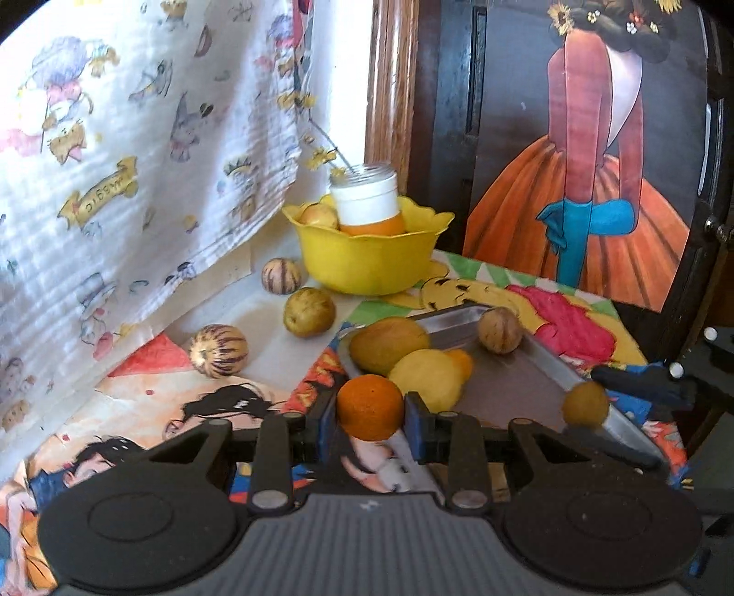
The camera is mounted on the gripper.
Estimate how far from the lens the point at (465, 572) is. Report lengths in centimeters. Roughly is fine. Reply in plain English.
The depth is 4 cm.
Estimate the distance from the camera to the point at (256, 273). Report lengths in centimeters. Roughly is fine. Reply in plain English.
It's about 44 cm away.
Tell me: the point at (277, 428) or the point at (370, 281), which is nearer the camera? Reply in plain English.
Going with the point at (277, 428).
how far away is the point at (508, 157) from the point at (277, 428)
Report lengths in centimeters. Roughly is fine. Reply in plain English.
I get 74 cm.
